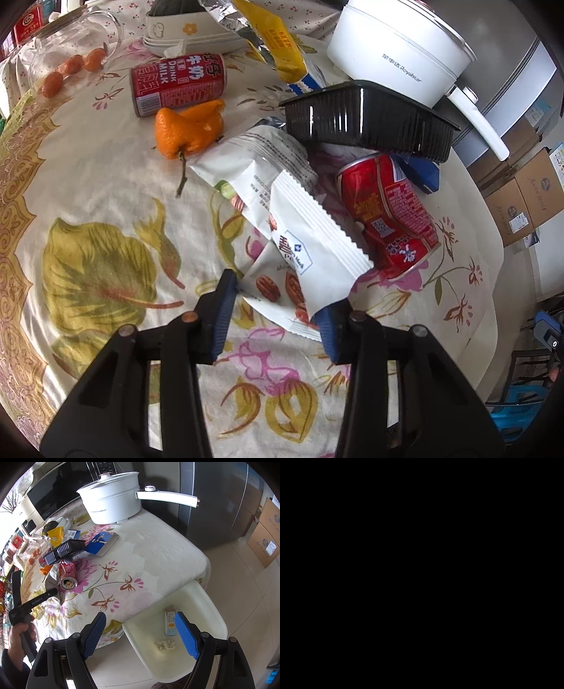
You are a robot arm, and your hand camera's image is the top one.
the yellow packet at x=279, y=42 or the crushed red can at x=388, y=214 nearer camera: the crushed red can
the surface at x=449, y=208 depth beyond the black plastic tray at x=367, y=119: 11.6 cm
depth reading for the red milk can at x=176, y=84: 14.0 cm
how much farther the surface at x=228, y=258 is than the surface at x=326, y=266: 4.2 cm
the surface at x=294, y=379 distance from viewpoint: 10.7 cm
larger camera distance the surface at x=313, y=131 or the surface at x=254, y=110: the surface at x=254, y=110
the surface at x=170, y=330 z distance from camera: 6.6 cm
